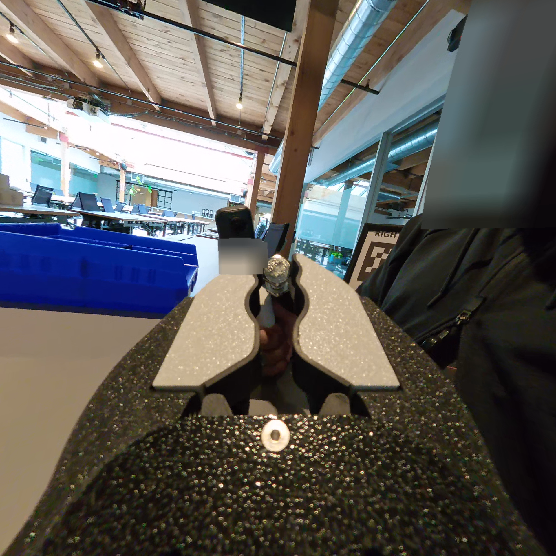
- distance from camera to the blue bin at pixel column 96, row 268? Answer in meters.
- 0.351 meters
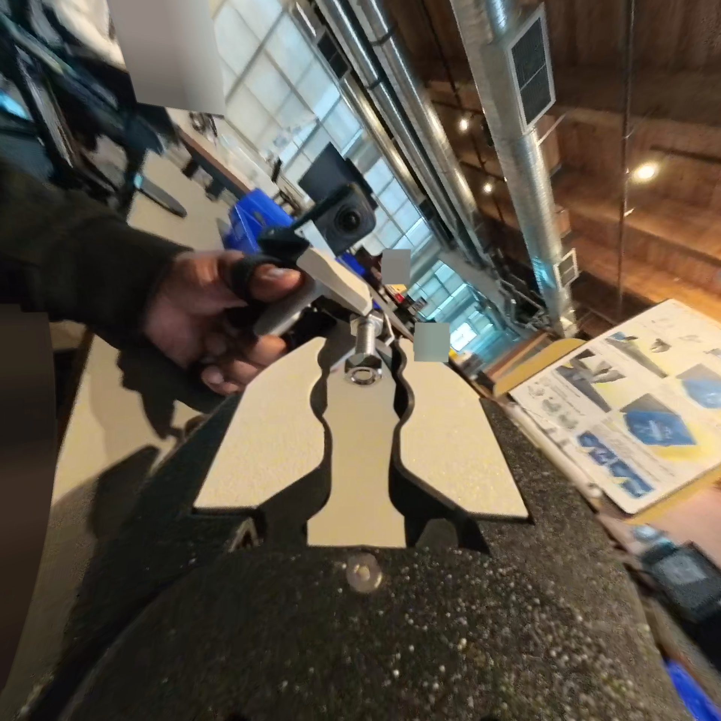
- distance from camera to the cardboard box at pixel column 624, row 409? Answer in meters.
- 0.581 meters
